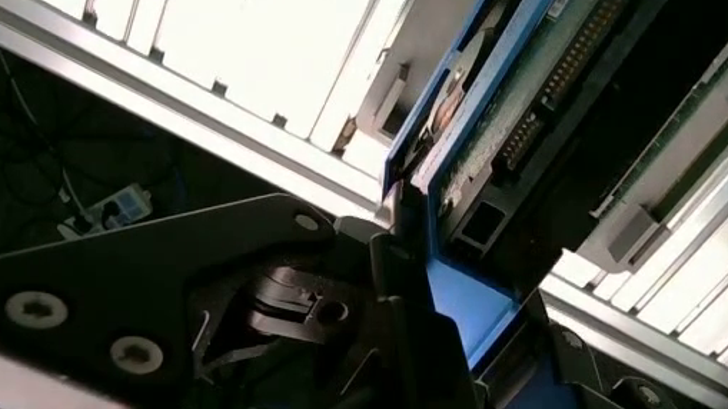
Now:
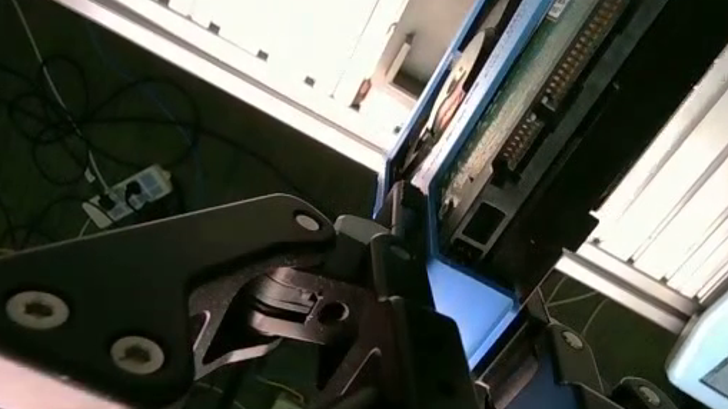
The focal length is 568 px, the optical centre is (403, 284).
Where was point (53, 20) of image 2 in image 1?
hidden
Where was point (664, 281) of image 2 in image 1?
[713, 356]
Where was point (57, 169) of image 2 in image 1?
[29, 189]
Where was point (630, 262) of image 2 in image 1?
[673, 335]
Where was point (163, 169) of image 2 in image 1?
[143, 189]
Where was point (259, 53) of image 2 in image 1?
[215, 86]
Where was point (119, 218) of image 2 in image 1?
hidden
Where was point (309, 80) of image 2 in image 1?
[279, 119]
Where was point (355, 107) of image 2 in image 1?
[338, 153]
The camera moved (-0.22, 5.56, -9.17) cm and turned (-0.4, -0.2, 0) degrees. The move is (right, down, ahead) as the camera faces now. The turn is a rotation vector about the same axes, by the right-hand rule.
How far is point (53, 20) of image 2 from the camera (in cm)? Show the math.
Match in image 1: hidden, so can't triangulate
Estimated depth ≈ 121.3 cm
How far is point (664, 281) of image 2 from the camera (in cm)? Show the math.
Match in image 1: (713, 356)
Lens distortion: small
Without the rotation = (713, 356) rotated by (0.4, 0.2, 0) degrees = (715, 352)
Parallax in y = 352 - 281 = 71 px
Pixels from centre = 352 - 284 = 68 px
Depth = (focal length * move down - pixels from centre * move ahead) / parallax = (568 * 5.56 - 68 * (-9.17)) / 71 = (3158.08 - (-623.56)) / 71 = 3781.64 / 71 = 53.3 cm
